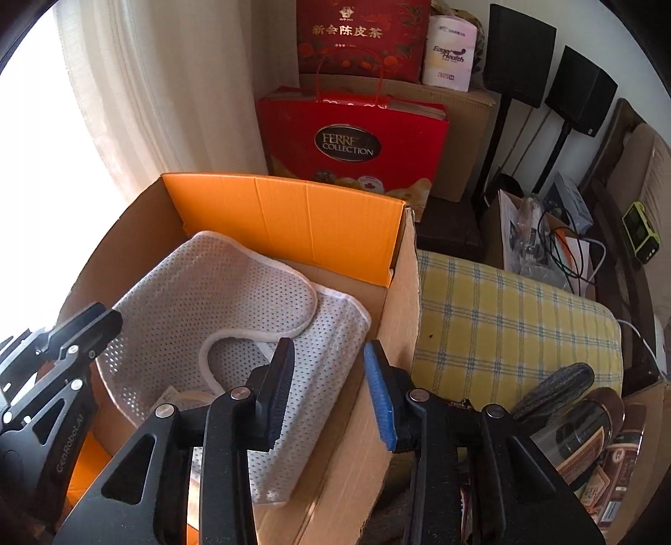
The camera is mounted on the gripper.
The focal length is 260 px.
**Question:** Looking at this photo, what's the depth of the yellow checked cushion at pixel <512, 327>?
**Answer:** Depth: 8.1 inches.

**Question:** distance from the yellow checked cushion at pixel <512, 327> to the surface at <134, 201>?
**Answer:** roughly 15.3 inches

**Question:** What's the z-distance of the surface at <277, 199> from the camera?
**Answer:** That's 7.4 inches.

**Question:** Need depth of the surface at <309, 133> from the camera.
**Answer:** It's about 16.0 inches away.

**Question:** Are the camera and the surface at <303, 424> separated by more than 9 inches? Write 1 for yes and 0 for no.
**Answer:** 0

